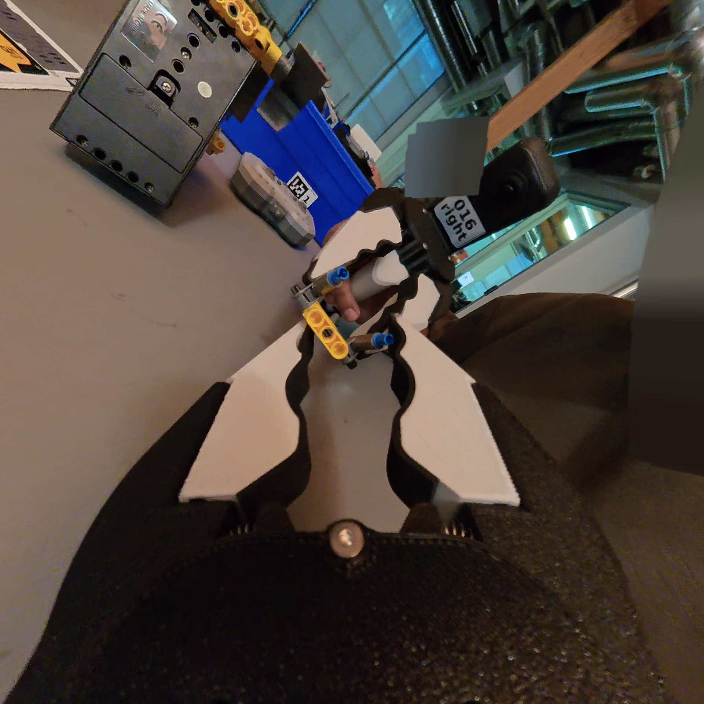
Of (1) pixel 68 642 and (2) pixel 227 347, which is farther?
(2) pixel 227 347

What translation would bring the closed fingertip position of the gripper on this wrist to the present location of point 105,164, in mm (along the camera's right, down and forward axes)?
(-135, -88, 9)

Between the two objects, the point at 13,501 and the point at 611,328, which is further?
the point at 611,328

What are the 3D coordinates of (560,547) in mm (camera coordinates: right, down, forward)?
(39, 36, 55)

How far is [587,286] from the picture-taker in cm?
272.5

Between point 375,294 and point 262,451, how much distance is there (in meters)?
0.21

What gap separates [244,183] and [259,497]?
0.32 m

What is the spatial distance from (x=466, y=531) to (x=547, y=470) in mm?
25

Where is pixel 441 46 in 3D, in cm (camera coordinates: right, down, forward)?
(133.9, -457.9, 443.1)

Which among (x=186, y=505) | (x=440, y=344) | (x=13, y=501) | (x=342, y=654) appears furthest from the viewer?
(x=440, y=344)

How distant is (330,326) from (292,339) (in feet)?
0.05

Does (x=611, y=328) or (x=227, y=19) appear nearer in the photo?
(x=227, y=19)

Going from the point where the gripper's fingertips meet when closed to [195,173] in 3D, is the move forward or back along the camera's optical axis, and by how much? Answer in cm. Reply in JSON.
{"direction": "forward", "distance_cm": 11.6}

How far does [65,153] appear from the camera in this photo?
6.51 inches

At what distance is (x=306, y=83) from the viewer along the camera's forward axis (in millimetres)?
197

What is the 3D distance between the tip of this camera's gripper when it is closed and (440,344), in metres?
0.30

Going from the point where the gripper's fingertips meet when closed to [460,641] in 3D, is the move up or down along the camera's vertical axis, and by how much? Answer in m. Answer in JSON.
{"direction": "down", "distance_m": 0.055}

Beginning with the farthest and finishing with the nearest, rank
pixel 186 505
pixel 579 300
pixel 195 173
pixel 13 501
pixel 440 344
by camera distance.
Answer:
pixel 440 344, pixel 579 300, pixel 195 173, pixel 13 501, pixel 186 505

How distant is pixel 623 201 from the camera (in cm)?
260.3

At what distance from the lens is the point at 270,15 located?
434.6cm

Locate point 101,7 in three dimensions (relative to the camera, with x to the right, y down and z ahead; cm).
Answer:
(-25.1, -34.5, 29.6)

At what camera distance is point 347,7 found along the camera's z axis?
4.46 m

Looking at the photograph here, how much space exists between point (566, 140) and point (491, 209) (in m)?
4.12

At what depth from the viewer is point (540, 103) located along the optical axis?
224.6 cm

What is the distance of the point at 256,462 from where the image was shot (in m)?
0.07

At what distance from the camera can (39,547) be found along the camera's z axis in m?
0.08

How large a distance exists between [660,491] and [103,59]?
0.41m
